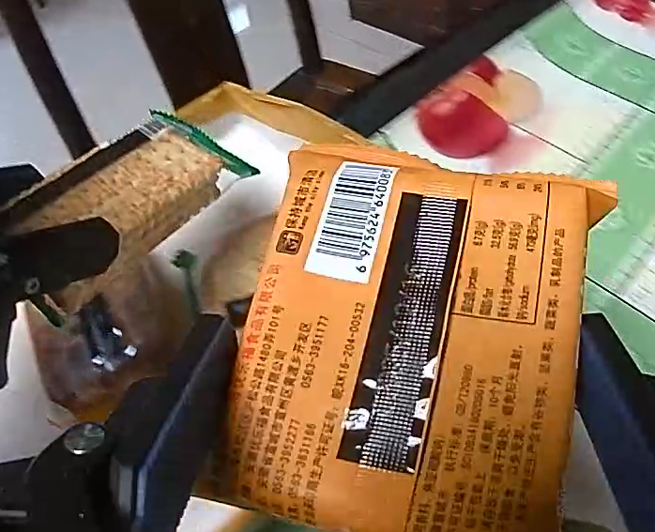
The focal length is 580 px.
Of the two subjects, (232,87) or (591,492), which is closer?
(591,492)

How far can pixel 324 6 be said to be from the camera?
6.053 ft

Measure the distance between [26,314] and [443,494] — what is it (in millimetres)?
223

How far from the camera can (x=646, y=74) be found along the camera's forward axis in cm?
32.6

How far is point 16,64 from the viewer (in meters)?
2.065

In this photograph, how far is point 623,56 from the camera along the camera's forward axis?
0.339m

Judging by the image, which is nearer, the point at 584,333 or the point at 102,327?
the point at 584,333

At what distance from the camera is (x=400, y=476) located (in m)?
0.101

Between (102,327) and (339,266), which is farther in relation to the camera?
(102,327)

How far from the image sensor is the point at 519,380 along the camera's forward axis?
4.03 inches

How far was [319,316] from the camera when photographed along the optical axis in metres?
0.116

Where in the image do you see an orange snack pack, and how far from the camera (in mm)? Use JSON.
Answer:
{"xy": [408, 361], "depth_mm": 109}

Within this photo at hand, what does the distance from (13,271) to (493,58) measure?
301 mm

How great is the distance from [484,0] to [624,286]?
1.398m

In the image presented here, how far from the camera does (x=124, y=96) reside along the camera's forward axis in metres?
1.748

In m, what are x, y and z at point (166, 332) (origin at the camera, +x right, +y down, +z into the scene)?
(-0.069, 0.030, 0.240)

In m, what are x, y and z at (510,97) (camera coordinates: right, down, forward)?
(0.112, -0.102, 0.330)

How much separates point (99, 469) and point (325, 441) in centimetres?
4.4
